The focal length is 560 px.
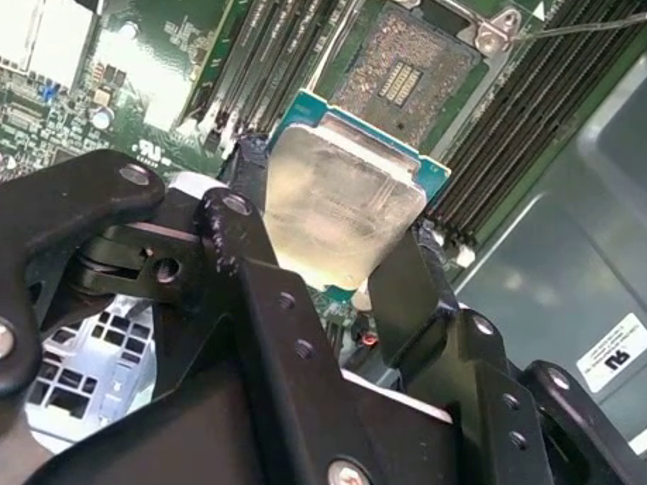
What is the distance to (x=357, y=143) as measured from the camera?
14.1 cm

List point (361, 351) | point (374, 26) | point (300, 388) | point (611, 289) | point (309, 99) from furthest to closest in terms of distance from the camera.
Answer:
point (361, 351), point (374, 26), point (611, 289), point (309, 99), point (300, 388)

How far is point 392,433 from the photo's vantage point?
8.2 cm

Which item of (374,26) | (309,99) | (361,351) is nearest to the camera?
(309,99)

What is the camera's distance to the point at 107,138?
27.5 centimetres

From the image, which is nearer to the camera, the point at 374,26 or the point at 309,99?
the point at 309,99

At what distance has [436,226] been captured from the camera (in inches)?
11.74

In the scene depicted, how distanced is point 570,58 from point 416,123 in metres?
0.07

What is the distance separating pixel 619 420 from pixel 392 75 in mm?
168

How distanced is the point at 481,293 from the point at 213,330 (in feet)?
0.78

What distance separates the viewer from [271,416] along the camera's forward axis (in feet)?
0.22

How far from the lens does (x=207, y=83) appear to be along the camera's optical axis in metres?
0.25

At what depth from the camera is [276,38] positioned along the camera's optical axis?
25.0 centimetres

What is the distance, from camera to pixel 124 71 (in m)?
0.26

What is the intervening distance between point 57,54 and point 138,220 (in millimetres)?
187

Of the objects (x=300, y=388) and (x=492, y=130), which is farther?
(x=492, y=130)

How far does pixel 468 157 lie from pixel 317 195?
16.2cm

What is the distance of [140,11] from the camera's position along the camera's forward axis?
0.24 meters

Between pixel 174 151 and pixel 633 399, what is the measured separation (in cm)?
22.4

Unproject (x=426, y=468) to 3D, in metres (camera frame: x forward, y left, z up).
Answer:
(0.080, -0.015, -0.032)

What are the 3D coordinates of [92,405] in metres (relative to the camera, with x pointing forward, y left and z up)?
(0.287, 0.122, -0.086)

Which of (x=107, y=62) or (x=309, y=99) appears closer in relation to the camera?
(x=309, y=99)

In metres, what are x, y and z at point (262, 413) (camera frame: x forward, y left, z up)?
(0.068, 0.007, -0.021)
